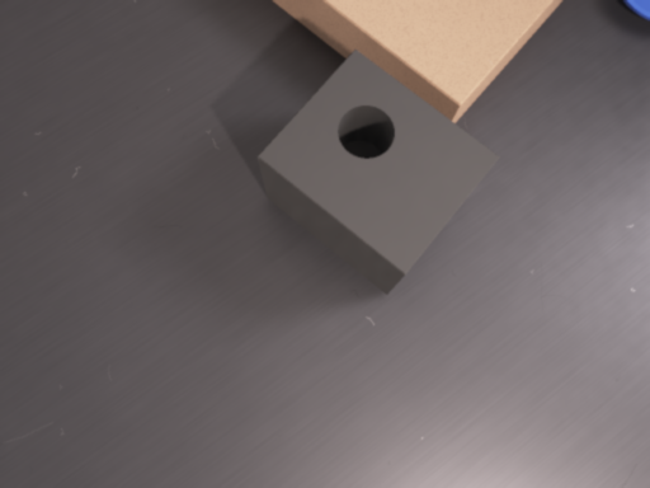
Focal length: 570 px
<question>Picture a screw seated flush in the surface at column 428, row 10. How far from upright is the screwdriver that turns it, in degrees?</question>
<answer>0</answer>
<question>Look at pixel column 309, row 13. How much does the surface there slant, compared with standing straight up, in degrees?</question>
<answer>0</answer>
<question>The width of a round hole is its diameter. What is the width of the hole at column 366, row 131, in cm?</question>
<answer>2.5</answer>
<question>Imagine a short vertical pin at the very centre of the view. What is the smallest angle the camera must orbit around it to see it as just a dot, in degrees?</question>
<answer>13</answer>
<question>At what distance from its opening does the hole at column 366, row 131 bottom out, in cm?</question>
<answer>3.9</answer>
